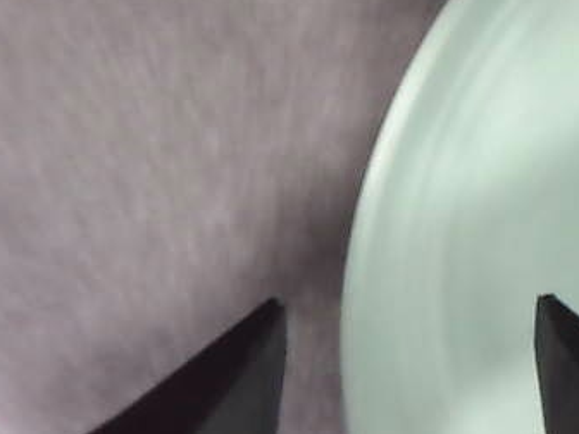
Query: Work out how far the spot at pixel (x=562, y=140) is from the camera's viewpoint. [cm] No need to be exact. Answer in JSON.
Result: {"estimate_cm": 15}
Query: Work out how far the spot at pixel (x=195, y=107) is from the camera's viewpoint. [cm] No need to be exact. Answer in JSON.
Result: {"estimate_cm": 15}
Query: Work out how far the spot at pixel (x=56, y=326) is from the camera's viewpoint. [cm] No need to be exact. Answer in JSON.
Result: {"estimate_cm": 16}
Query: Work out how far the spot at pixel (x=42, y=359) is from the camera's viewpoint. [cm] No need to be exact. Answer in JSON.
Result: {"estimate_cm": 16}
Query: Work out how far the spot at pixel (x=428, y=276) is from the camera's viewpoint. [cm] No need to be exact. Answer in JSON.
Result: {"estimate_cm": 15}
Query: Work out how far the spot at pixel (x=102, y=97) is from the camera's viewpoint. [cm] No need to be exact. Answer in JSON.
Result: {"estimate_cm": 15}
